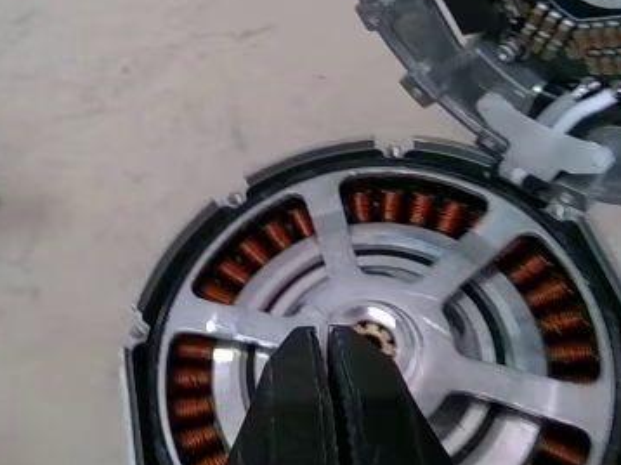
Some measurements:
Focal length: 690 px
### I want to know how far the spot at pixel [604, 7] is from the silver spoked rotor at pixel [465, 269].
1.9 inches.

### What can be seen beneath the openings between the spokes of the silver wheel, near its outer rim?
Copper wire coils are under the openings between the spokes.

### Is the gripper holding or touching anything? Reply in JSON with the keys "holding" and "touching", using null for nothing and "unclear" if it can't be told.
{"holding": null, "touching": "unclear"}

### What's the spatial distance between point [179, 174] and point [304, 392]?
4.5 inches.

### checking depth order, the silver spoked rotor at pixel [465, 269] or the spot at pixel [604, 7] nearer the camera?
The spot at pixel [604, 7].

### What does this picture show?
A dark two-fingered gripper is over an opened motor with a silver spoked wheel and copper coils, with a clear-cased part beside it on a pale surface.

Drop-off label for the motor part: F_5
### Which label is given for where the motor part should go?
F_5

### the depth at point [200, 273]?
5.1 inches.

